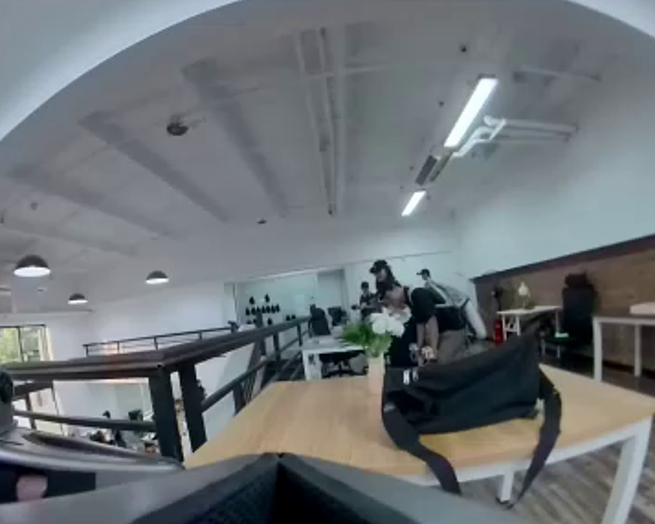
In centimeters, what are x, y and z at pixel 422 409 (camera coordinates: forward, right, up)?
(55.6, 22.4, -31.8)

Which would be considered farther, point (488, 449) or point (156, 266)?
point (156, 266)

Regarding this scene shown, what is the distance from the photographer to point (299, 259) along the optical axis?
6.267 meters

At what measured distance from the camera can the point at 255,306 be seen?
5932 mm

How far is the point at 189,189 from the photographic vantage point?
4.642 meters

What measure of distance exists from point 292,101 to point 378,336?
10.520 ft

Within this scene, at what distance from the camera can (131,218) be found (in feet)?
15.550

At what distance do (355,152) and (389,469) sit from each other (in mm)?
4544

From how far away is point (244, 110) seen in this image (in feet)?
10.544

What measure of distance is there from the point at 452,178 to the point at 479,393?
197.07 inches

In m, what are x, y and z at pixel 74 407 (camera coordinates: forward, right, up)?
(4.015, -5.624, -3.043)

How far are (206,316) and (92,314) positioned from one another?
296.4 centimetres

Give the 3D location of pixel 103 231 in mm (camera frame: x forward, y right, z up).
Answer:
(4775, -4628, 857)

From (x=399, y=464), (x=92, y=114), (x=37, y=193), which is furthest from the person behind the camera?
(x=37, y=193)

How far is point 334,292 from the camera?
627.2 centimetres

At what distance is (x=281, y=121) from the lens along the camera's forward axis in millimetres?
3539

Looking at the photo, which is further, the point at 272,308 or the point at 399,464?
the point at 272,308

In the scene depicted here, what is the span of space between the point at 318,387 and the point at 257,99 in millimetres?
3250

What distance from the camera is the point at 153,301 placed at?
5.489 m

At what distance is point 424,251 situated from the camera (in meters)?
6.333

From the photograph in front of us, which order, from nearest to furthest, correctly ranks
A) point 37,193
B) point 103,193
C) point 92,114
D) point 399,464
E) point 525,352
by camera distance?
point 399,464
point 525,352
point 92,114
point 37,193
point 103,193

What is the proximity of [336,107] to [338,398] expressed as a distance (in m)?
3.230

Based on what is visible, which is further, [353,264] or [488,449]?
[353,264]
